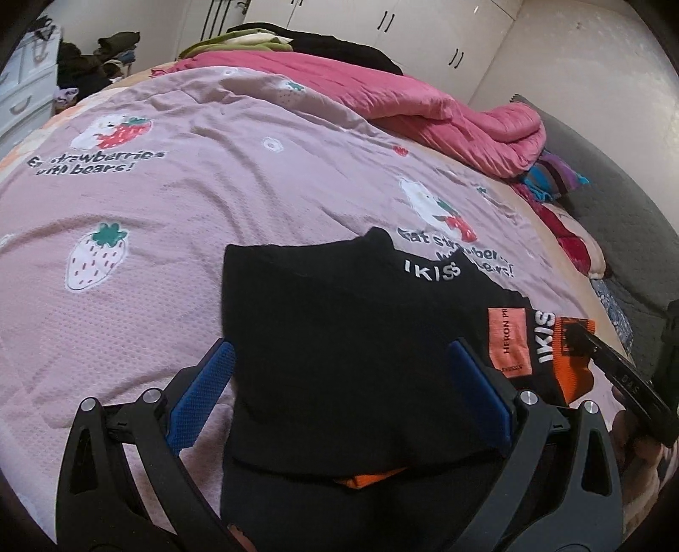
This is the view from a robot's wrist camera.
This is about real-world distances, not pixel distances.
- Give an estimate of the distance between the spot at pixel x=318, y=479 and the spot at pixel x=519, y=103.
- ~1.849 meters.
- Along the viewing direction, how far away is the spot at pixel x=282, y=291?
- ~0.186 meters.
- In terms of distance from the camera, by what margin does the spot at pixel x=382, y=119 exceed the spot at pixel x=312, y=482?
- ~0.589 meters.
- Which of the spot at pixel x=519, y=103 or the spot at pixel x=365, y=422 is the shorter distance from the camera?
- The spot at pixel x=365, y=422.
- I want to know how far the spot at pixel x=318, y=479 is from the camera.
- ~0.111 meters.
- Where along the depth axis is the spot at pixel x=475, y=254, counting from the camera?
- ~0.375 meters.
